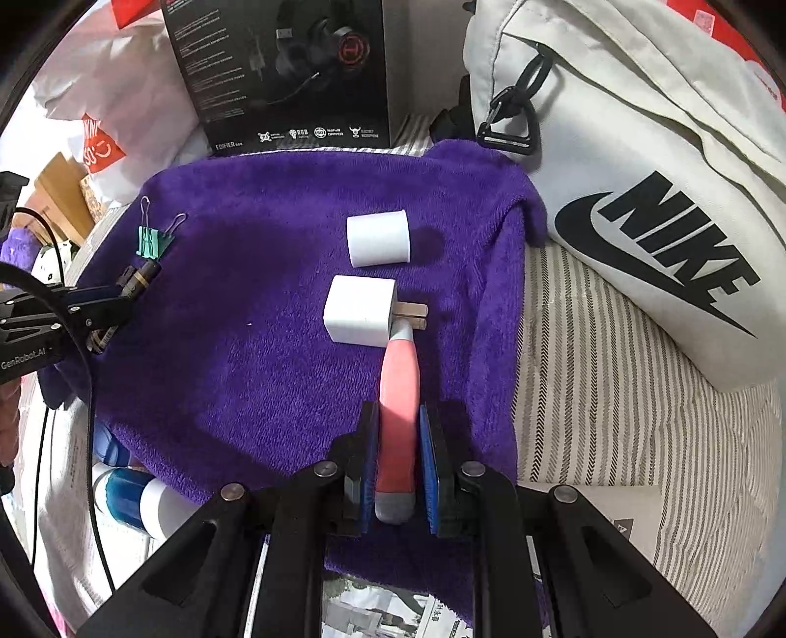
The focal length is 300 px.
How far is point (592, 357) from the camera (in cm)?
14.4
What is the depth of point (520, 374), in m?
0.143
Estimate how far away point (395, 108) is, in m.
0.215
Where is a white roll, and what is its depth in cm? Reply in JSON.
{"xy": [378, 238], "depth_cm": 14.6}
